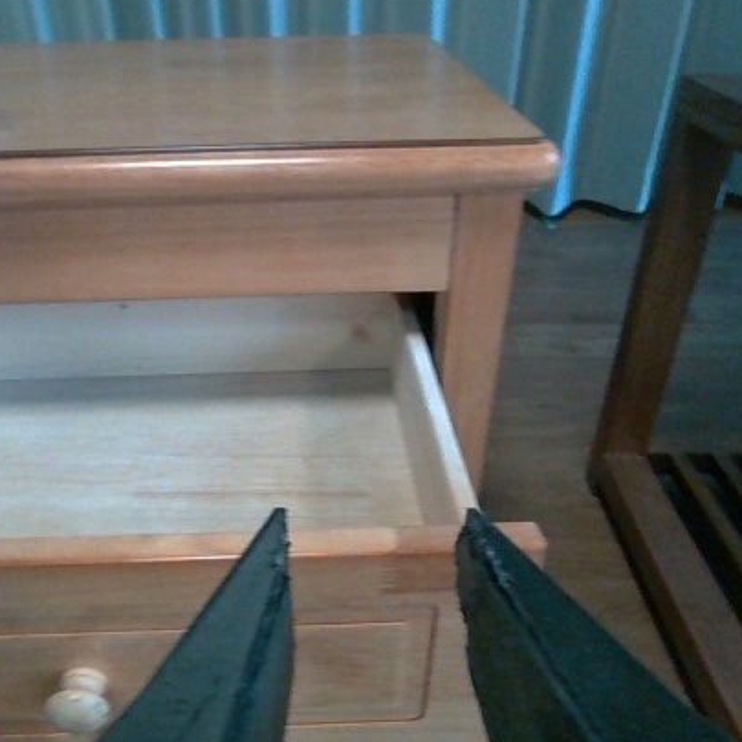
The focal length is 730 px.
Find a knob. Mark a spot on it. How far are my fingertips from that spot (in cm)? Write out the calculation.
Where the fingertips would meet: at (356, 526), depth ~ 10.0 cm
Knob: at (76, 709), depth ~ 28.8 cm
Forward = object depth - fingertip depth = 28.8 - 10.0 = 18.8 cm
Right of the fingertips ~ -9.7 cm
Down from the fingertips ~ 11.6 cm
Distance = sqrt(forward**2 + right**2 + down**2) = sqrt(18.8**2 + (-9.7)**2 + 11.6**2) = 24.1 cm
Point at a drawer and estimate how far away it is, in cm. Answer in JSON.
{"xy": [32, 486], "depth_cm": 45.9}
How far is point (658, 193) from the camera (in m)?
0.710
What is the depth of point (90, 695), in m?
0.291
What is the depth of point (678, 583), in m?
0.697
